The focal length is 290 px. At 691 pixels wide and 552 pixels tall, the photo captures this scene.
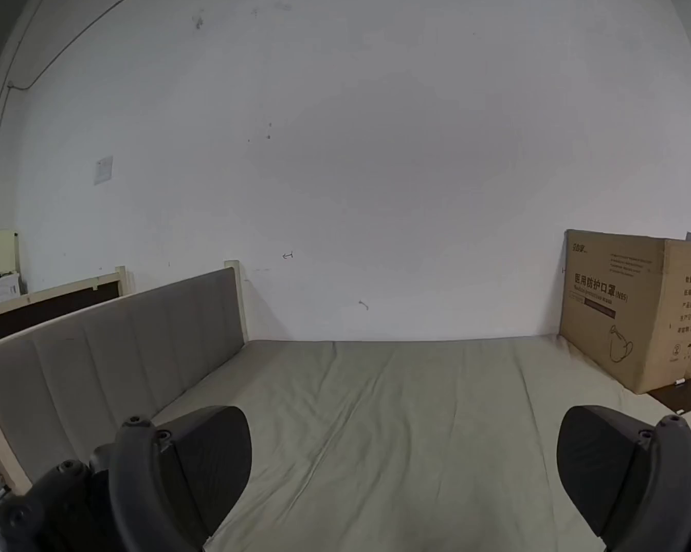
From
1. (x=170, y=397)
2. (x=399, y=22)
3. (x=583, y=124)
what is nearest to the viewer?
(x=170, y=397)

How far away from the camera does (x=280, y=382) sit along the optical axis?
3.108ft

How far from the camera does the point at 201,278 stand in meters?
1.074

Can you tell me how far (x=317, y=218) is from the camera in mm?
1251

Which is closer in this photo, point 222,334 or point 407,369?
point 407,369

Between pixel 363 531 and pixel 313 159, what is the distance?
1.267 meters

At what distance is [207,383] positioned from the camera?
37.11 inches

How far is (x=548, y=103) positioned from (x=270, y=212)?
1367mm

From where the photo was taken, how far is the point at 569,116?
933 millimetres

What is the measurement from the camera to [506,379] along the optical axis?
2.666 feet

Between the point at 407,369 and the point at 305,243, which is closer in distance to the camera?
the point at 407,369

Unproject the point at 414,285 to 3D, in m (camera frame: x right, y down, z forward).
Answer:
(0.290, 0.040, 1.219)

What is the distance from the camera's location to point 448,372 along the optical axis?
92.0cm

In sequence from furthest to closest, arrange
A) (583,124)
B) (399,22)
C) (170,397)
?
(399,22)
(583,124)
(170,397)

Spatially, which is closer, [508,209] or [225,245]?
[508,209]

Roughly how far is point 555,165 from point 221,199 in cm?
154.5

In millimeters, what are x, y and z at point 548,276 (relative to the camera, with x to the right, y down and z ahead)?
(897, 3, 1089)

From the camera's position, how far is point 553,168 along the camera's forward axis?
1.003 m

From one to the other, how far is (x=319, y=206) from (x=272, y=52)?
846 mm

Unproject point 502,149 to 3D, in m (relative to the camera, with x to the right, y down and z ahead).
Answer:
(0.649, -0.553, 1.046)

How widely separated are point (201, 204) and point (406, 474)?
4.601 ft

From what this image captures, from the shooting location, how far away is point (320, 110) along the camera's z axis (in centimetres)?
117.1

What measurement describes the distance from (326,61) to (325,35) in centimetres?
16.1
